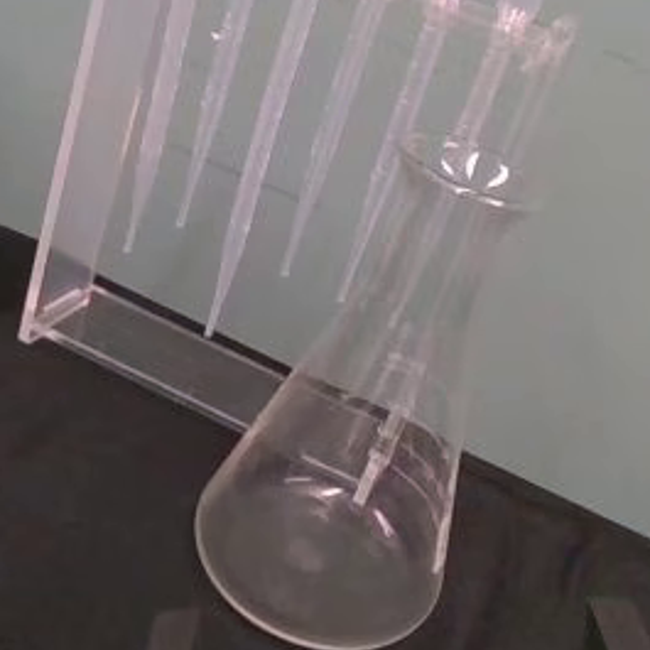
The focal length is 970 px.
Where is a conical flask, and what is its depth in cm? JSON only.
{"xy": [325, 513], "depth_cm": 30.0}
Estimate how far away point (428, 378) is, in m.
0.29
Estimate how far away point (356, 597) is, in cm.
30.0
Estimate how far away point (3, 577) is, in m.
0.28
